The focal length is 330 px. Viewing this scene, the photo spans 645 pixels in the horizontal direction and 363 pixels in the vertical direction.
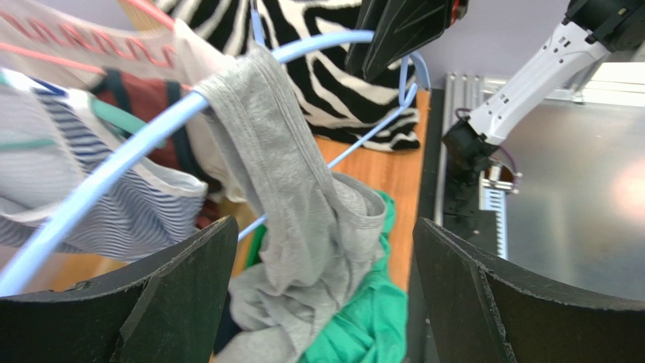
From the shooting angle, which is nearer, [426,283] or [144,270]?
[144,270]

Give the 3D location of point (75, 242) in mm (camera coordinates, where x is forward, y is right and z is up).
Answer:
(421, -327, -75)

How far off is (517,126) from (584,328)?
0.815 metres

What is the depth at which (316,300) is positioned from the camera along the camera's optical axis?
44.3cm

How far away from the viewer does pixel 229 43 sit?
70.4 cm

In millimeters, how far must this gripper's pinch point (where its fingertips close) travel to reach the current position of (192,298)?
66

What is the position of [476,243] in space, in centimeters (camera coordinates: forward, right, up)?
(61.3, 28.1, -11.0)

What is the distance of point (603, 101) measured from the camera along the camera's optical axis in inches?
29.78

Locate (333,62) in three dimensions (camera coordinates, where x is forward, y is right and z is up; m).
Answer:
(0.671, 0.013, 0.250)

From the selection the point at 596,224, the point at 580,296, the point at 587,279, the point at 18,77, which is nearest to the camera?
the point at 580,296

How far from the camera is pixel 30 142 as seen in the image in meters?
0.298

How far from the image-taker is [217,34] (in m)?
0.706

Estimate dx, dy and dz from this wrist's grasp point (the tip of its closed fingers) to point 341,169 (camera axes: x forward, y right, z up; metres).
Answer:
(0.587, 0.033, 0.054)

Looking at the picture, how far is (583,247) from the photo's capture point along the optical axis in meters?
0.588

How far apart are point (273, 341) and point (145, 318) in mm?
400

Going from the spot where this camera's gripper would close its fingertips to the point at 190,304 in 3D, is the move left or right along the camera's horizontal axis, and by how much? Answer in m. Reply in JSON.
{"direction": "left", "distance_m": 0.040}

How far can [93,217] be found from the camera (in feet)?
1.233

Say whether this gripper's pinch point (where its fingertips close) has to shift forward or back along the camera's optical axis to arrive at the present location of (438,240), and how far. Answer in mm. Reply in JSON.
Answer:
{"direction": "back", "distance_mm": 33}

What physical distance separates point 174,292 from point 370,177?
2.120 feet

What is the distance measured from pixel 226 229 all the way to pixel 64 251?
479 mm

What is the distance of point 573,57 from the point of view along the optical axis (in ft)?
1.421

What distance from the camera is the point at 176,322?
88 mm

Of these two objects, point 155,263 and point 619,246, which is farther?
point 619,246

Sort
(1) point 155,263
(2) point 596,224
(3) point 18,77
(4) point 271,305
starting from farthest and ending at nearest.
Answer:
(2) point 596,224, (4) point 271,305, (3) point 18,77, (1) point 155,263

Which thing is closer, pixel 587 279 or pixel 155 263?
pixel 155 263

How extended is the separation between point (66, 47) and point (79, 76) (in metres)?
0.041

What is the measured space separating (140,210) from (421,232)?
1.212ft
